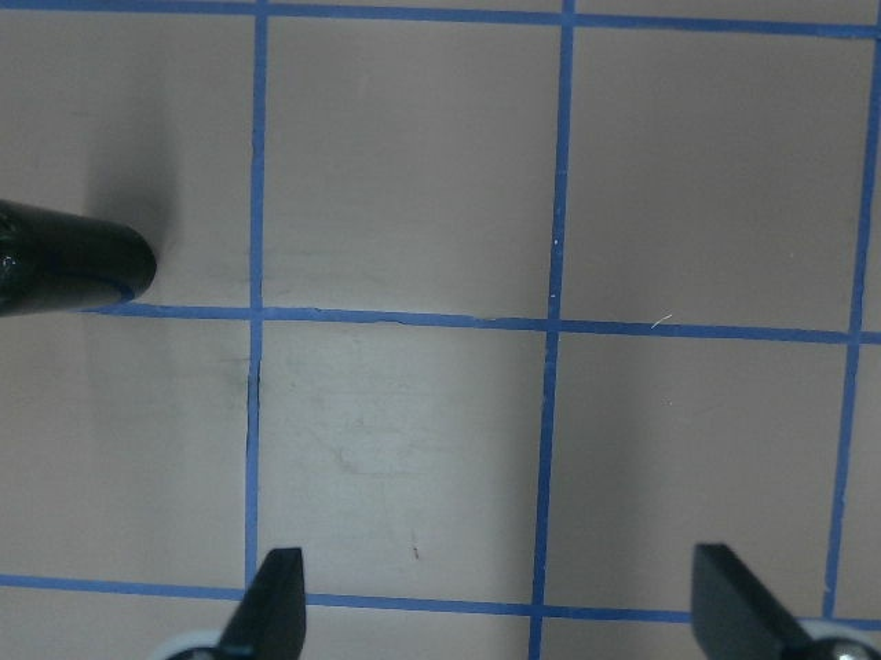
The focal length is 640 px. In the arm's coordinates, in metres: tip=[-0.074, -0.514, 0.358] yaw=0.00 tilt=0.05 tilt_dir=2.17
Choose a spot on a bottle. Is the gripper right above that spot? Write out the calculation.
Bottle: at (62, 260)
Spot straight below the gripper: (473, 376)
Offset right in the image ≈ -0.258 m
Offset up in the image ≈ 0.090 m
Image right, in the arm's axes = (cos(yaw), sin(yaw)) = (cos(0.00), sin(0.00)) = (1.000, 0.000)
Image up, in the arm's axes = (-sin(yaw), cos(yaw)) = (0.000, 1.000)
Move = offset right × image right + offset up × image up = -0.258 × (1.000, 0.000) + 0.090 × (0.000, 1.000) = (-0.258, 0.090) m
Goal = tip + move = (-0.074, -0.514) + (-0.258, 0.090) = (-0.332, -0.424) m
Length of the move = √((-0.258)² + 0.090²) = 0.273 m
Lined up (within 0.02 m)? 0.273 ≥ 0.02, so no
